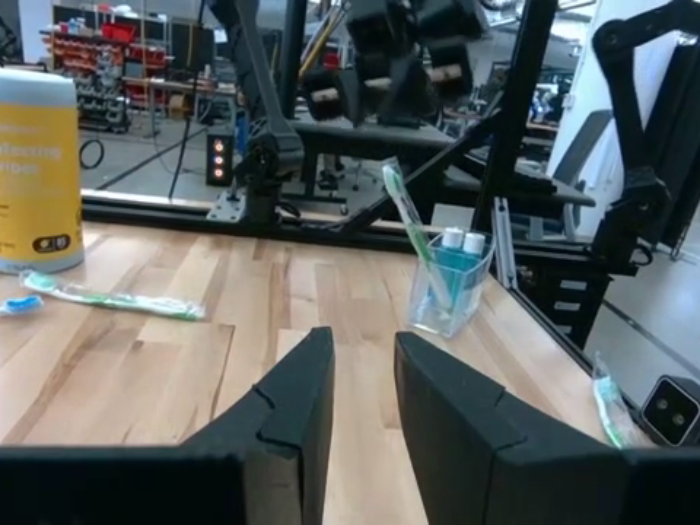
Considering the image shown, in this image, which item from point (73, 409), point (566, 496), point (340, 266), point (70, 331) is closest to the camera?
point (566, 496)

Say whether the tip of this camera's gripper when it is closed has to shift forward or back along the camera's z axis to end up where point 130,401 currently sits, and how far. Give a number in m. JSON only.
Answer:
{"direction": "forward", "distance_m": 0.199}

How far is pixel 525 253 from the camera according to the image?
2.575ft

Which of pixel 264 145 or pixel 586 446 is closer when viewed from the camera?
pixel 586 446

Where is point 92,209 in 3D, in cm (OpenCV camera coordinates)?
(-34.5, -7.1, 61.1)

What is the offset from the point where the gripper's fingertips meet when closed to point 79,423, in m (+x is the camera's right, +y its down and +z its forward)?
(-0.175, 0.082, 0.177)

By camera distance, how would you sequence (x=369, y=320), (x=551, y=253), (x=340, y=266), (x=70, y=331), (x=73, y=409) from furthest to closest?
1. (x=551, y=253)
2. (x=340, y=266)
3. (x=369, y=320)
4. (x=70, y=331)
5. (x=73, y=409)

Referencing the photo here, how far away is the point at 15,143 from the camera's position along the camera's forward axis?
0.407m

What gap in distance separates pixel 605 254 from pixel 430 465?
2.850 ft

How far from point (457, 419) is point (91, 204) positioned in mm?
672

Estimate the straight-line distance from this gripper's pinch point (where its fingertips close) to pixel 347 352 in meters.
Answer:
0.291

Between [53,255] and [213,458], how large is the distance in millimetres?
516

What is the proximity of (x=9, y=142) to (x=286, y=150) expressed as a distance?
1.062ft

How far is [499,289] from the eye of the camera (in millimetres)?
603

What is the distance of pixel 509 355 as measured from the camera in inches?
17.97

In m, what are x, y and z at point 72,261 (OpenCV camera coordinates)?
(-0.292, -0.001, 0.477)

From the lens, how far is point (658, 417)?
0.375 m

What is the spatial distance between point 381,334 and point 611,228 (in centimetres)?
58.2

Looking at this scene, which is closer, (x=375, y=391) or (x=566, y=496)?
(x=566, y=496)

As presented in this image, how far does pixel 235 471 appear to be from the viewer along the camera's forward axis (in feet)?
0.114

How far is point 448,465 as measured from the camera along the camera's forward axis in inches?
2.92

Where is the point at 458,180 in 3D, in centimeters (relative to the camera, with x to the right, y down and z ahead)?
(19.5, -14.9, 86.9)

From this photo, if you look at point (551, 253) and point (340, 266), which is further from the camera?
point (551, 253)

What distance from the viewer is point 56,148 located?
42.9 cm

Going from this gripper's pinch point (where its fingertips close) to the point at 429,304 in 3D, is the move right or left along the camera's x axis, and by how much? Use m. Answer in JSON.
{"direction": "right", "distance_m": 0.077}

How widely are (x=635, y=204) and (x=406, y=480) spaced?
0.711m

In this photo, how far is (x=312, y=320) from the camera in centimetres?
42.8
